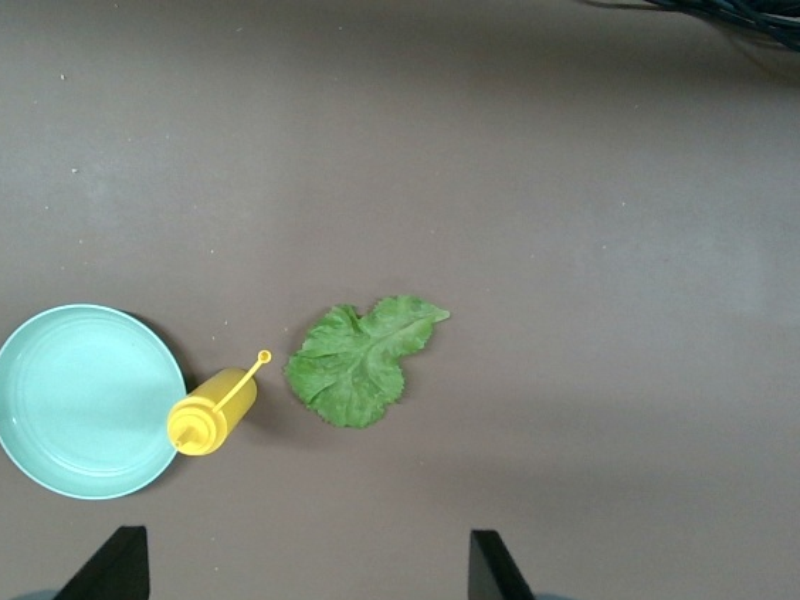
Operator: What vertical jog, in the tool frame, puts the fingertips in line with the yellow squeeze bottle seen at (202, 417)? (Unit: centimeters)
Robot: Move the gripper 2.6 cm down.
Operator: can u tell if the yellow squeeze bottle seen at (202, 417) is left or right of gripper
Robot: Easy: left.
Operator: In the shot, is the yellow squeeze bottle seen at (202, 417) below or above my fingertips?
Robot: In the shot, the yellow squeeze bottle seen at (202, 417) is above the fingertips.
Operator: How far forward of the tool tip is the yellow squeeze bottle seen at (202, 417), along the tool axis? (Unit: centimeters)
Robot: About 25.2 cm, forward only.
